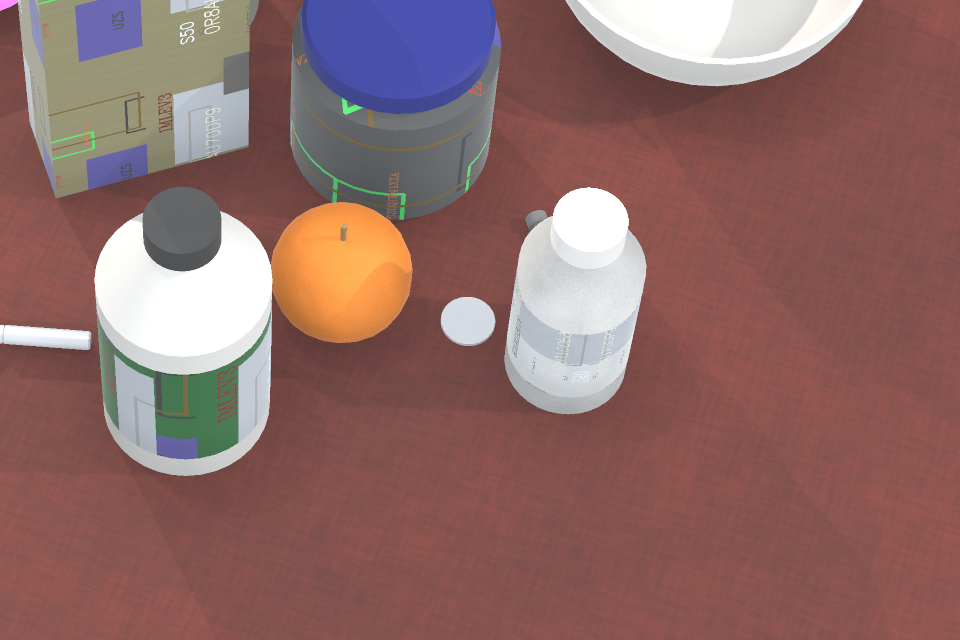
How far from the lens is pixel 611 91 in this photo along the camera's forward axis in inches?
56.90

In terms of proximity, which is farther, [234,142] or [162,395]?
[234,142]

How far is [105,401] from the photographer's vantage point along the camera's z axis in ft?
4.351

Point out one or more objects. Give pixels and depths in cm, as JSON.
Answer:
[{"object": "jar", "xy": [393, 100], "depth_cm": 132.3}]

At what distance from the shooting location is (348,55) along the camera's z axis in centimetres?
132.9

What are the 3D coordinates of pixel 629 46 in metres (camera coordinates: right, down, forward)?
(0.065, -0.118, 1.393)

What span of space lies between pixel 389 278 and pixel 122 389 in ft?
0.405

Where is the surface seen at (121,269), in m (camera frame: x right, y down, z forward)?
(-0.139, -0.020, 1.249)

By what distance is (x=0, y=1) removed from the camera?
142.6 centimetres

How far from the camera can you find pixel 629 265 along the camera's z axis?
1293mm

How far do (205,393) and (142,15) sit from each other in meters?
0.157

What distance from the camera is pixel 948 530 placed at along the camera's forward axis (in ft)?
4.416

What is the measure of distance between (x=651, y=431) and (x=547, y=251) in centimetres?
11.3

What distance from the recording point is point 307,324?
4.403 feet

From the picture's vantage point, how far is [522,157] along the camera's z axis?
1425 millimetres

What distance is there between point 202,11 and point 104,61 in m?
0.046

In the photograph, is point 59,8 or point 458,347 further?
point 458,347

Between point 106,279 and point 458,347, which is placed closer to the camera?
point 106,279
